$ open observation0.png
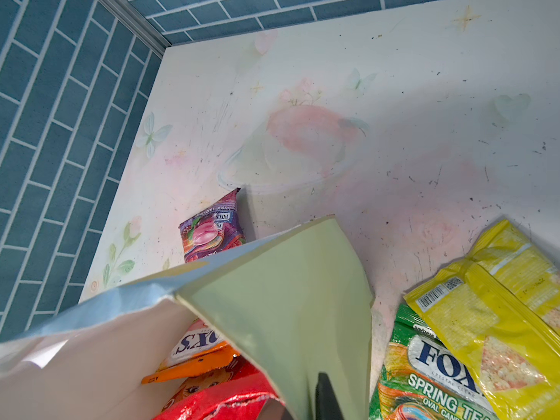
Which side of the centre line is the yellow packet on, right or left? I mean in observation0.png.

Right.

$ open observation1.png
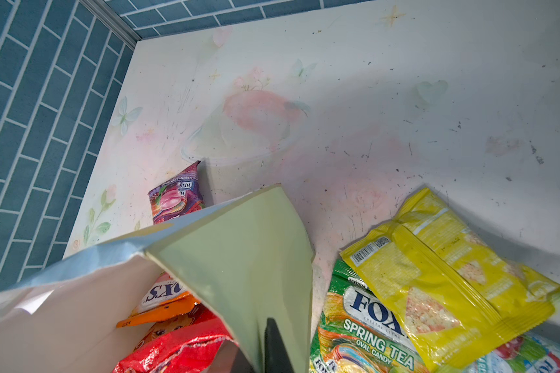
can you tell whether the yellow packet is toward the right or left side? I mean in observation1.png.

Right.

